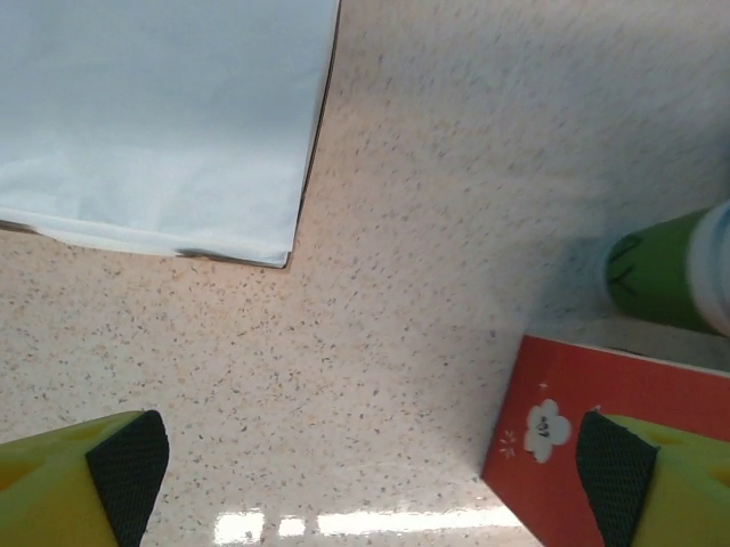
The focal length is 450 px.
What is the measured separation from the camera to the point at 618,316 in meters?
0.34

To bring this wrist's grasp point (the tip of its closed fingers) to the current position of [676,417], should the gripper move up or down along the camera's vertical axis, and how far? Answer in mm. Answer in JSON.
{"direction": "down", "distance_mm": 29}

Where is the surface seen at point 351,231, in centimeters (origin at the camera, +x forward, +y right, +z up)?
(31.3, -0.9, 2.9)

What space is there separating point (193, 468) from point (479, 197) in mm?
274

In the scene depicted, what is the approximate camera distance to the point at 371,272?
1.029 feet

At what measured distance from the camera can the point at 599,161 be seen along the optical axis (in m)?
0.34

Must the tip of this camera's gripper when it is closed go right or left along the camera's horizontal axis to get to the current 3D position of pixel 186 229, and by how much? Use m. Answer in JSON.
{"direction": "left", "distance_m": 0.099}

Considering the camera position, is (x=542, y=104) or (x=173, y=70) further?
(x=542, y=104)

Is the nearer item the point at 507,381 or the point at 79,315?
the point at 79,315

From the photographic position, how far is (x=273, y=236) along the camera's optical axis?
0.25 metres

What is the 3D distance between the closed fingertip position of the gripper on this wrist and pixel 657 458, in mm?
51

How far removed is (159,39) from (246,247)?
12.5 cm

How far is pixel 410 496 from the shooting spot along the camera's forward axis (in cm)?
31.1

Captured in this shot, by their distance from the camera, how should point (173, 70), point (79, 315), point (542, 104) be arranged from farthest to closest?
1. point (542, 104)
2. point (79, 315)
3. point (173, 70)

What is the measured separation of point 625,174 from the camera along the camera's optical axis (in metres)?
0.34

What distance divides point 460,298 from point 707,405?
6.42 inches

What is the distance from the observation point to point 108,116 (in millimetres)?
239

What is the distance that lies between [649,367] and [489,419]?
0.13 meters

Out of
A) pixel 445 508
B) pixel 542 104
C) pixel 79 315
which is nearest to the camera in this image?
pixel 79 315

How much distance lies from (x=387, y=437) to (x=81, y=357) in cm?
21.0

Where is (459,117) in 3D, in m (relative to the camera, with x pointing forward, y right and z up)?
(0.327, 0.070, 0.115)

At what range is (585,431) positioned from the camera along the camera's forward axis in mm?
89

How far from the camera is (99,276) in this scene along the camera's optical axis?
0.29 metres

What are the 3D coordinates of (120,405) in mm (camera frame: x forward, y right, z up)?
(288, -160, -87)

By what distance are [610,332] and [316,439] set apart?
234 millimetres

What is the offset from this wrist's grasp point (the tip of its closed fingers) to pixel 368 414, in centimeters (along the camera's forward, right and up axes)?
(21.6, 0.2, -6.4)

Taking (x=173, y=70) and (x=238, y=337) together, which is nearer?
(x=173, y=70)
